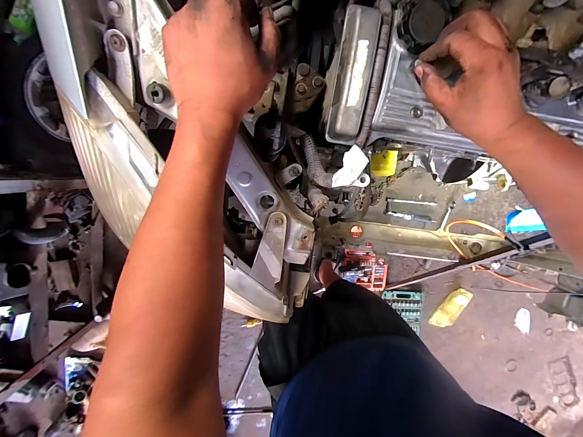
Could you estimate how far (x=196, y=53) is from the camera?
23.0cm

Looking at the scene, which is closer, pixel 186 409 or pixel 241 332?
pixel 186 409

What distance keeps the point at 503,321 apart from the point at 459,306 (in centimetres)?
33.8

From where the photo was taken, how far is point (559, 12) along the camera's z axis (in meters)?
0.424

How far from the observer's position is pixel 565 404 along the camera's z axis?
1.628m

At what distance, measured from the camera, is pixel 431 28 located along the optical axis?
0.324 metres

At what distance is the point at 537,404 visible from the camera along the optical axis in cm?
165.4

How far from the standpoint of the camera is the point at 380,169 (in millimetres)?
651

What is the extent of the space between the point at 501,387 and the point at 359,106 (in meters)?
2.144

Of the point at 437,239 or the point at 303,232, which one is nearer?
the point at 303,232

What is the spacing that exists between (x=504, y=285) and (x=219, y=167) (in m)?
1.897

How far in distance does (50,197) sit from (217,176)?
1256 millimetres

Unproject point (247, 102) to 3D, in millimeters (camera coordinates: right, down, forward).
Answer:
(-45, -117, 255)

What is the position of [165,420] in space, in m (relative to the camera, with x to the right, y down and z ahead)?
(-0.085, 0.137, 0.171)

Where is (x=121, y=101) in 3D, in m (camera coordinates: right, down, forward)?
(-0.186, -0.128, 0.275)

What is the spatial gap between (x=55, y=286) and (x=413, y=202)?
6.150ft

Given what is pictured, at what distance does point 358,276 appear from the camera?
1.407 metres

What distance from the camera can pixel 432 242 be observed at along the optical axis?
90.4 centimetres

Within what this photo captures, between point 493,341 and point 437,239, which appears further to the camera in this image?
point 493,341

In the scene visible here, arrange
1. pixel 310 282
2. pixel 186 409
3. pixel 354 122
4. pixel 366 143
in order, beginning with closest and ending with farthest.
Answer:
pixel 186 409 < pixel 354 122 < pixel 366 143 < pixel 310 282

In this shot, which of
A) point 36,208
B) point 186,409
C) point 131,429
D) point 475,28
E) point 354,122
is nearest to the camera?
point 131,429

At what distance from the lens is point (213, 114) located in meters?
0.232

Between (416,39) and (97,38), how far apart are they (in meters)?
0.374
